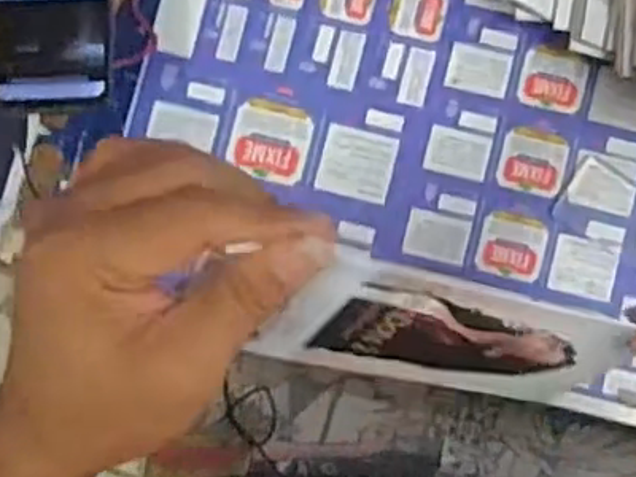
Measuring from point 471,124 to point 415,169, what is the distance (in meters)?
0.049

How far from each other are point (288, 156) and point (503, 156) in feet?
0.475

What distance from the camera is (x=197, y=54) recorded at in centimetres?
65.2

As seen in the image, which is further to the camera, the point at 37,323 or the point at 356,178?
the point at 356,178

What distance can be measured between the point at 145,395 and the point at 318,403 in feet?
1.113

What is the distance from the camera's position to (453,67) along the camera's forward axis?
62.8 centimetres

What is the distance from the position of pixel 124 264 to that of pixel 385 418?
0.372 m

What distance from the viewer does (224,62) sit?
649mm

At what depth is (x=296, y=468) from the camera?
0.581m

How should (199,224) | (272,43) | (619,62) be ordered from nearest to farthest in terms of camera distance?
(199,224) < (619,62) < (272,43)

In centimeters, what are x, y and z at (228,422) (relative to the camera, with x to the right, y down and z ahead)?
(-5.9, 12.3, 61.0)

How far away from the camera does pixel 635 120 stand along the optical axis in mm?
600

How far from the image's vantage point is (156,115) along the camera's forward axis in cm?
64.7

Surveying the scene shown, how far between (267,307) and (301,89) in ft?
1.224

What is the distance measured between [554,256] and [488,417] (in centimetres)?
12.1

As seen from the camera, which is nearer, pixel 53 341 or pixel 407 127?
pixel 53 341

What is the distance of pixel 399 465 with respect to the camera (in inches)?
22.22

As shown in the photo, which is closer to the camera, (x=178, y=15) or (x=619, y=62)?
(x=619, y=62)

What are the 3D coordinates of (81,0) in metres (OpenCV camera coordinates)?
(-0.146, -0.147, 0.617)

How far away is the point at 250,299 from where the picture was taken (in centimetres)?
28.5

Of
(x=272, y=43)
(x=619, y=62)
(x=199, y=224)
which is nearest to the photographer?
(x=199, y=224)

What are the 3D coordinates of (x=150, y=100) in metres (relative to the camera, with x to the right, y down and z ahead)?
(-0.111, -0.091, 0.650)

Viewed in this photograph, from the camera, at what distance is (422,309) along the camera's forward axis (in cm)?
32.4
